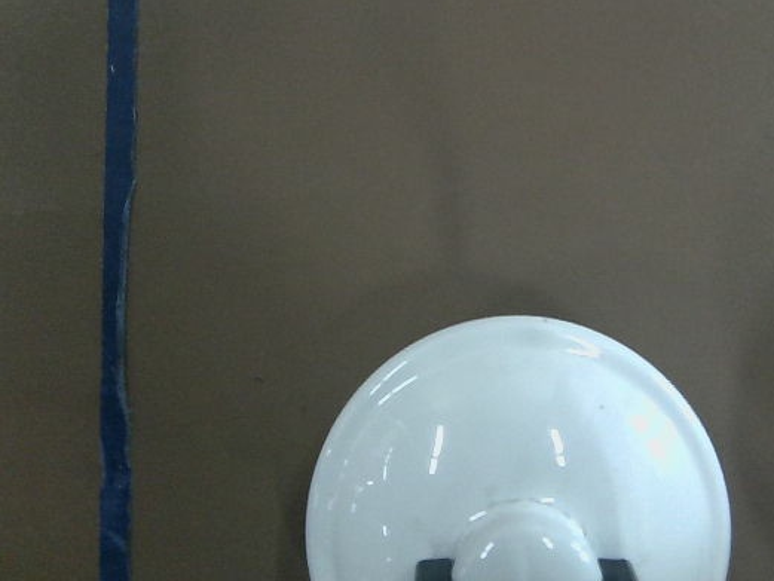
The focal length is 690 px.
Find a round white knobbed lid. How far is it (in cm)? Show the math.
Location: (516, 448)
Endpoints: (324, 448), (712, 448)
Size in the image = 712 - 324 = 388 px
Real size ~ 11.1 cm
Distance = focal length * real size / size in the image = 690 * 11.1 / 388 = 19.7 cm
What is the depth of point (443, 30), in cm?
21.6
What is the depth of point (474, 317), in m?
0.207
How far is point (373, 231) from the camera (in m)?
0.210
